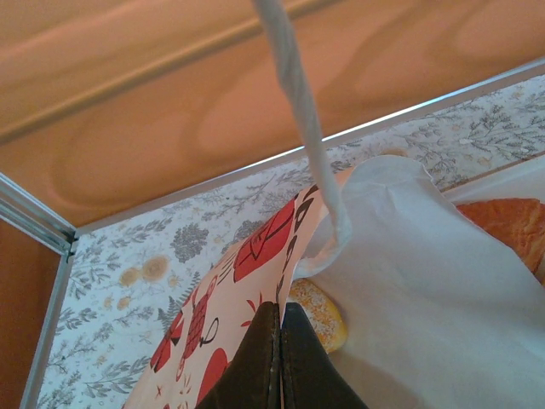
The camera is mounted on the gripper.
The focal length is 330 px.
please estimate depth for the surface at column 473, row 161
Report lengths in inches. 16.0 inches.
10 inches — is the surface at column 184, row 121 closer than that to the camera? No.
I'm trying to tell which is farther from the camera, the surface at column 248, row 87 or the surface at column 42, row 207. The surface at column 42, row 207.
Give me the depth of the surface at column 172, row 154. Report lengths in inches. 20.4 inches.
